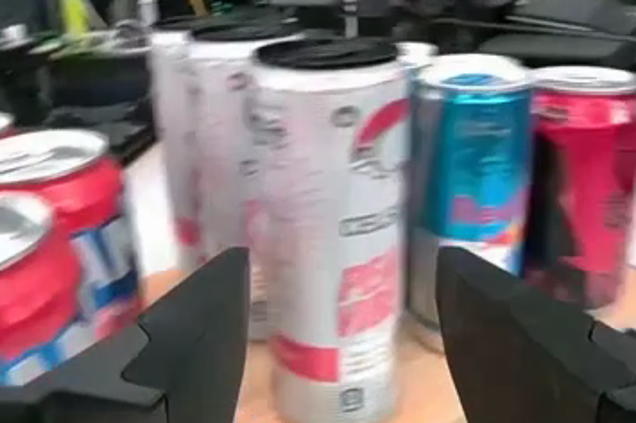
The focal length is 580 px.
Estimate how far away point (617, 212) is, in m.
0.28
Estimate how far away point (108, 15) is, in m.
2.46
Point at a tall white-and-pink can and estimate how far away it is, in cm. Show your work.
Pixel: (334, 235)
Endpoints: (267, 236), (403, 236)
Size in the image = 403 - 267 = 136 px
Physical size ≈ 5.2 cm
Depth = focal length * physical size / size in the image = 580 * 5.2 / 136 = 22.2 cm
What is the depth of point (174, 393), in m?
0.06
